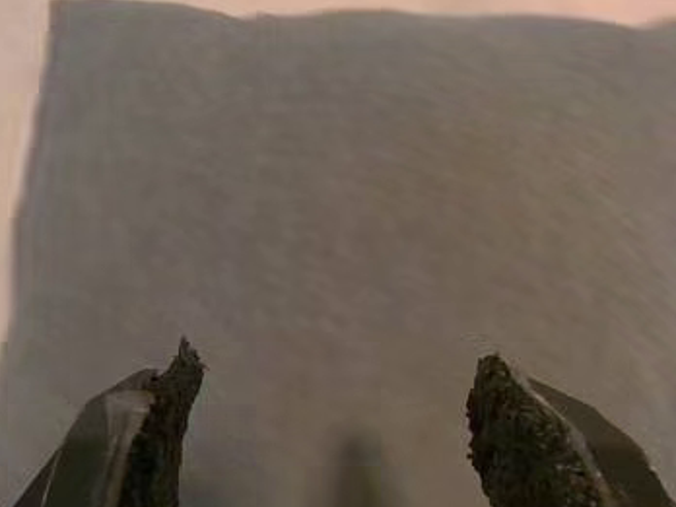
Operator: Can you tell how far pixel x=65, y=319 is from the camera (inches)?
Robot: 8.7 in.
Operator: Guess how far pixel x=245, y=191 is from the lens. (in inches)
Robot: 9.0 in.
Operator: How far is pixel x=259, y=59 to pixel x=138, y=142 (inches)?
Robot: 1.9 in.
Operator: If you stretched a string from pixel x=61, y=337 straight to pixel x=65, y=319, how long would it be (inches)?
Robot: 0.2 in.
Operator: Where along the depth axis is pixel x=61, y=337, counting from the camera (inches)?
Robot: 8.6 in.
